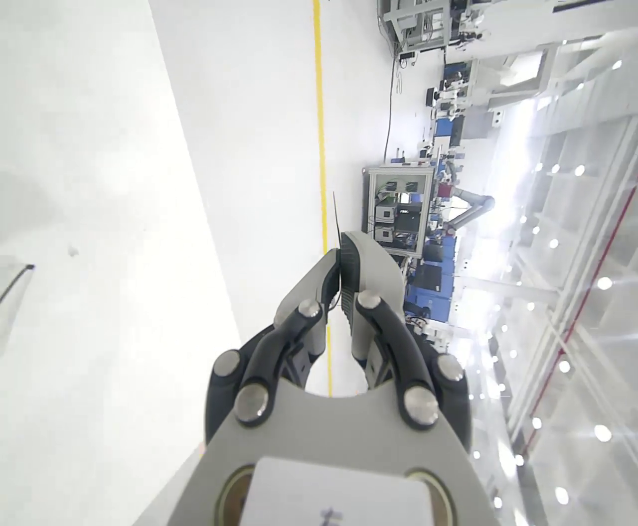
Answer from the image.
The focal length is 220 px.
Input: The spot at 244,319 or the spot at 234,51: which one is farther away from the camera?
Output: The spot at 244,319
Input: which is nearer, the spot at 89,461 or the spot at 344,165
Output: The spot at 89,461
Input: Which one is closer to the lens, the spot at 420,67 or the spot at 460,307, in this image?
Output: The spot at 420,67
Input: What's the camera's distance to the spot at 462,76? Round it. Say it as you would aloud.
Output: Sixteen feet
Input: what's the real distance the spot at 234,51 to the spot at 420,67
Round it. Say it as you would aloud.
Output: Sixteen feet
Input: Between the spot at 89,461 and the spot at 460,307, what's the distance? Round it. Say it as you would aloud.
Output: Twenty-three feet
